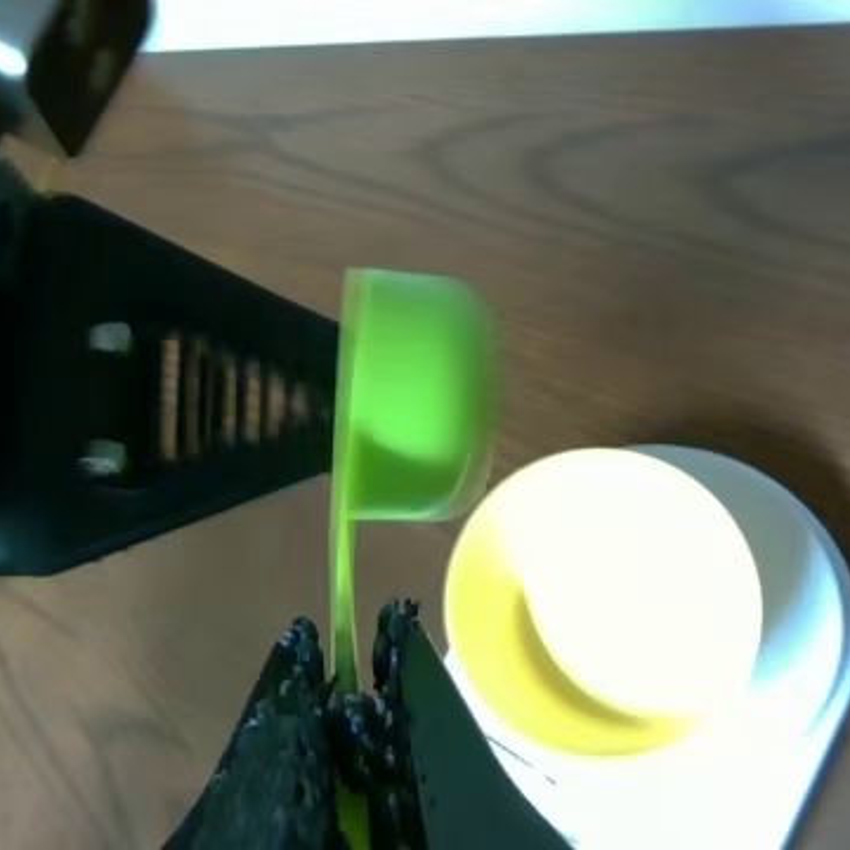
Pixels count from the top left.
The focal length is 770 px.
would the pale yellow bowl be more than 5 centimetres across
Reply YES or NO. YES
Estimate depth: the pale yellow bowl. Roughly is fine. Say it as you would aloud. thirty-three centimetres
